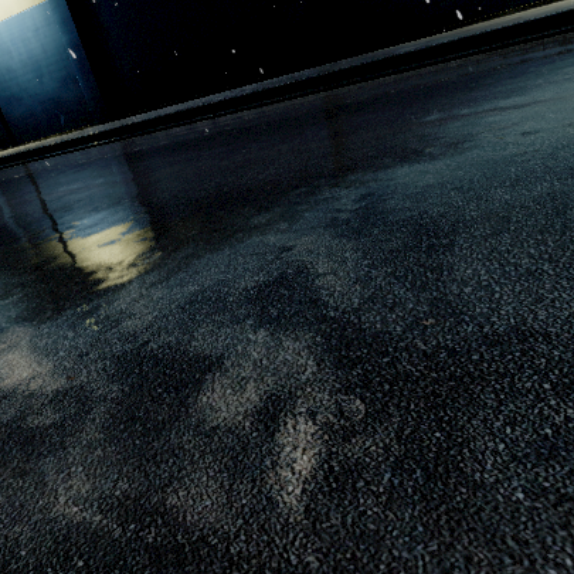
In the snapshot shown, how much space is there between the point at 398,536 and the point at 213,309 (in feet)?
3.65

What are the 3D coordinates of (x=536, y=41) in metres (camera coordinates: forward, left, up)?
(7.76, -3.82, 3.73)

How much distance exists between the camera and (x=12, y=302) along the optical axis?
2291 mm

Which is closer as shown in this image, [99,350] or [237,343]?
[237,343]

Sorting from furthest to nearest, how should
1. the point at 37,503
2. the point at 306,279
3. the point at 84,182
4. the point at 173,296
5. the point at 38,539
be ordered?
the point at 84,182 → the point at 173,296 → the point at 306,279 → the point at 37,503 → the point at 38,539

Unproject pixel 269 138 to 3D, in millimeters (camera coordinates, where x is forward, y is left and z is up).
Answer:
(5416, 217, 1679)

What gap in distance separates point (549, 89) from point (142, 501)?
4412mm

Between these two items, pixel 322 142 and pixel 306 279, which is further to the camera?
pixel 322 142

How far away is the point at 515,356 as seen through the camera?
1.12m

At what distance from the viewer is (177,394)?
1252 millimetres

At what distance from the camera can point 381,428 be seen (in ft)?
3.23

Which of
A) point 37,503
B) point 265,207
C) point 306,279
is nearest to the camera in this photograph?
point 37,503

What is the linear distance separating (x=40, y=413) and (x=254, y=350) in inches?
26.9

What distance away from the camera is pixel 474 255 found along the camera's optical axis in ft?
5.39

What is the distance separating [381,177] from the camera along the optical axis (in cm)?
281

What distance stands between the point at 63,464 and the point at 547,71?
5.51 meters

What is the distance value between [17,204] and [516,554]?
6296mm

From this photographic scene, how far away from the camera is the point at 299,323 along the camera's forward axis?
1470mm

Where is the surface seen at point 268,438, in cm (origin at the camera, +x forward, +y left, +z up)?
(102, 4, -36)

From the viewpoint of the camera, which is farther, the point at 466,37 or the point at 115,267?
the point at 466,37

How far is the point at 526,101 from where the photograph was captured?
150 inches

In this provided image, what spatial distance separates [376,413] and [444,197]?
1501 mm

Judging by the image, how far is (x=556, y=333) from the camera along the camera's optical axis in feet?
3.83
